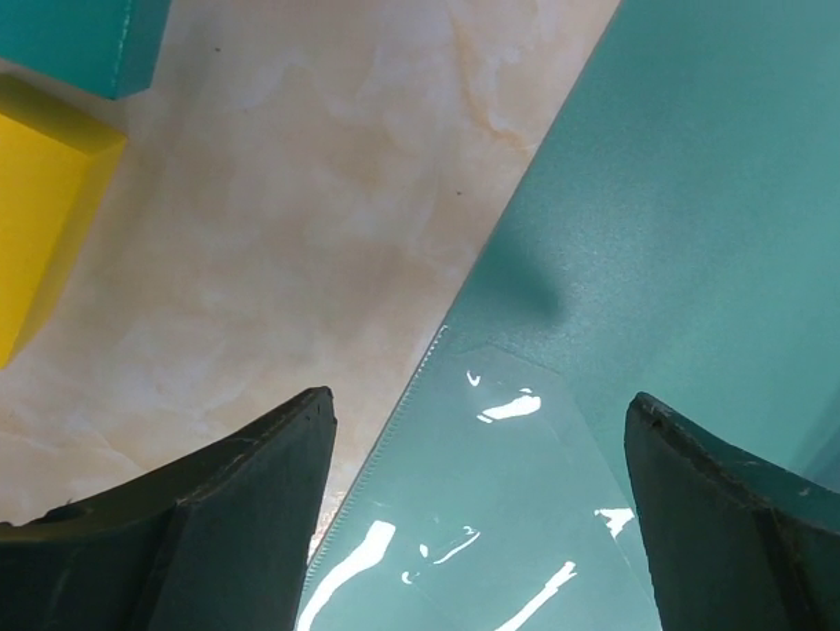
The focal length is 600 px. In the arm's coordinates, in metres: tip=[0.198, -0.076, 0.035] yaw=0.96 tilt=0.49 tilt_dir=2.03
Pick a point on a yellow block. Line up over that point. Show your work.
Yellow block: at (11, 161)
Where the gripper would land: (451, 360)
Gap right in the picture ≈ -0.084 m
Gap up in the picture ≈ 0.063 m
Picture right, in the arm's axes = (cos(yaw), sin(yaw)) = (cos(0.96), sin(0.96)) = (0.574, 0.819)
Picture up, in the arm's axes = (-sin(yaw), cos(yaw)) = (-0.819, 0.574)
Move = gap right × picture right + gap up × picture up = -0.084 × (0.574, 0.819) + 0.063 × (-0.819, 0.574) = (-0.100, -0.033) m
Goal = tip + move = (0.198, -0.076) + (-0.100, -0.033) = (0.098, -0.109) m
Length of the move = √((-0.100)² + (-0.033)²) = 0.105 m
Lined up to begin with (within 0.02 m)? 0.105 ≥ 0.02, so no
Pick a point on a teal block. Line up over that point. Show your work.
Teal block: at (84, 42)
Where the gripper would land: (451, 360)
Gap right in the picture ≈ -0.068 m
Gap up in the picture ≈ 0.083 m
Picture right, in the arm's axes = (cos(yaw), sin(yaw)) = (cos(0.96), sin(0.96)) = (0.574, 0.819)
Picture up, in the arm's axes = (-sin(yaw), cos(yaw)) = (-0.819, 0.574)
Move = gap right × picture right + gap up × picture up = -0.068 × (0.574, 0.819) + 0.083 × (-0.819, 0.574) = (-0.107, -0.008) m
Goal = tip + move = (0.198, -0.076) + (-0.107, -0.008) = (0.091, -0.084) m
Length of the move = √((-0.107)² + (-0.008)²) = 0.107 m
Lined up to begin with (within 0.02 m)? 0.107 ≥ 0.02, so no
